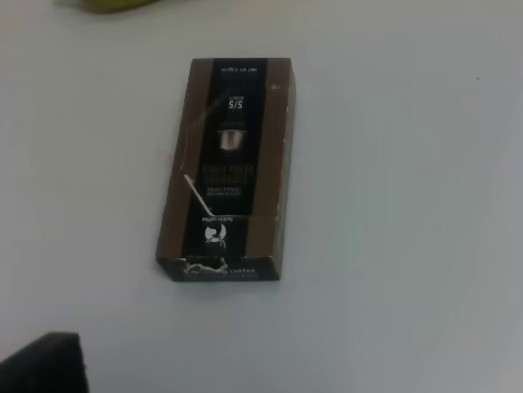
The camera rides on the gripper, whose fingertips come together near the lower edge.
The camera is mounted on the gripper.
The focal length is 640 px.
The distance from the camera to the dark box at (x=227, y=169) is 392 millimeters.
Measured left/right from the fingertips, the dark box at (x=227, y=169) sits 72 millimeters to the left.
